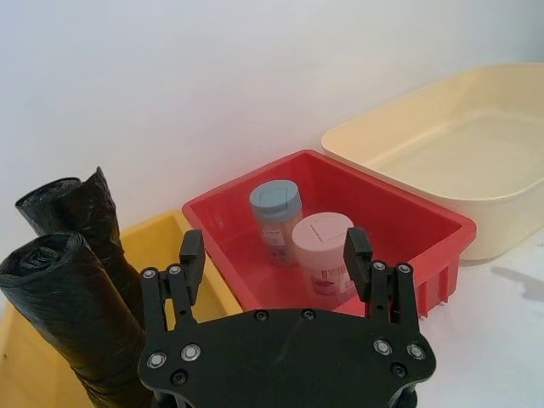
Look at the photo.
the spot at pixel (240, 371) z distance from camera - 96 millimeters
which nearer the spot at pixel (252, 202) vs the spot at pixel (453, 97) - The spot at pixel (252, 202)
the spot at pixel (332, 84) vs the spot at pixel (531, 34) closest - The spot at pixel (332, 84)
